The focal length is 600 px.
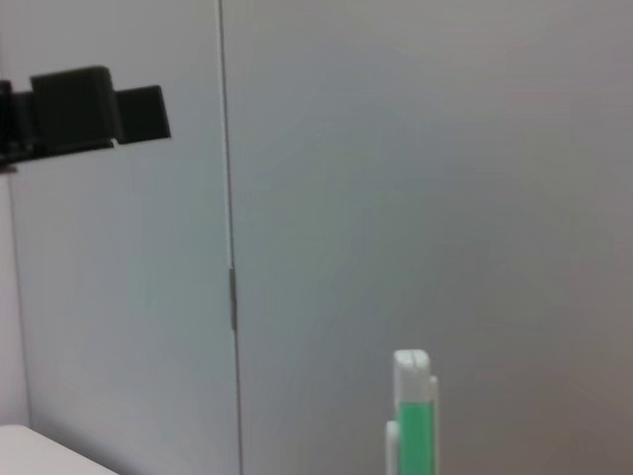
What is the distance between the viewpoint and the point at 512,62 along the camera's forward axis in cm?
30.3

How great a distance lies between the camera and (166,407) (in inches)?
20.97

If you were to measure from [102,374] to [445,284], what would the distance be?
16.15 inches

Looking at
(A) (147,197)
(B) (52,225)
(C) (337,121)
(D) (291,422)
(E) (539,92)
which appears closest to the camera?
(E) (539,92)

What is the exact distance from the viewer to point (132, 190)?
536mm

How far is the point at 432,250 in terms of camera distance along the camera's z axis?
1.119 ft

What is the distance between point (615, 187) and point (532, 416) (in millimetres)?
123

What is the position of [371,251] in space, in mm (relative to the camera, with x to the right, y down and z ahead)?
(30, 8, 368)

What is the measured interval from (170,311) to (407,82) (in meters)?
0.291

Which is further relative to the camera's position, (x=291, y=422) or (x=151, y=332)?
(x=151, y=332)

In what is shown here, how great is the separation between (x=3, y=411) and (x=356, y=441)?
531 millimetres

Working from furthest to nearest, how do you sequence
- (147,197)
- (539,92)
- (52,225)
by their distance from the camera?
(52,225), (147,197), (539,92)

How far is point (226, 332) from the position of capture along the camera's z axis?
0.467m

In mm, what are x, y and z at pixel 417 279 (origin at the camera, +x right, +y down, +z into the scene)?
(55, 24, 349)

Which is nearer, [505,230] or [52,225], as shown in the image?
[505,230]

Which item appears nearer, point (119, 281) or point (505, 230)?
point (505, 230)

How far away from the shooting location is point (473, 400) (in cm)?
33.4

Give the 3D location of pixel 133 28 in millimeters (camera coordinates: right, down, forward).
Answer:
(-161, -178, 510)

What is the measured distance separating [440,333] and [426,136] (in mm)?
113

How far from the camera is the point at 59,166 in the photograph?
624 millimetres

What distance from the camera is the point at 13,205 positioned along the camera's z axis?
0.714 meters

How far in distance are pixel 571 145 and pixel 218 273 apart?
277mm

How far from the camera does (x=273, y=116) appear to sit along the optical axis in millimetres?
412
